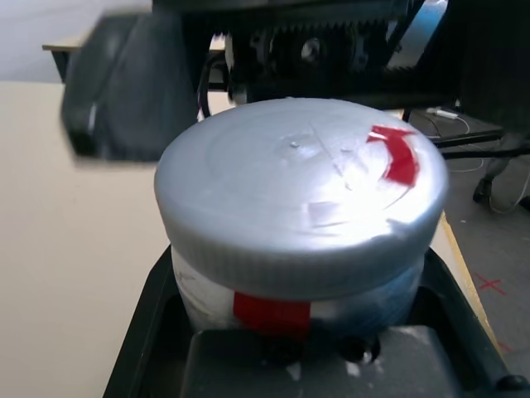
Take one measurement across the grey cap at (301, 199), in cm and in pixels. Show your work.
Actual size ≈ 5.5 cm
Endpoints: (157, 199), (443, 199)
Size in the image = 443 - 157 = 286 px
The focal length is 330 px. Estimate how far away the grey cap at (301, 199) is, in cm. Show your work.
Distance = focal length × actual size / size in the image = 330 × 5.5 / 286 = 6.3 cm
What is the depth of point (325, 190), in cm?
6.0
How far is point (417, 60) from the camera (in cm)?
12.5
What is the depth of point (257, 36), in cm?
12.0
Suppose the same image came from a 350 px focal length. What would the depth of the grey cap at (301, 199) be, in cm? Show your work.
Distance = focal length × actual size / size in the image = 350 × 5.5 / 286 = 6.7 cm
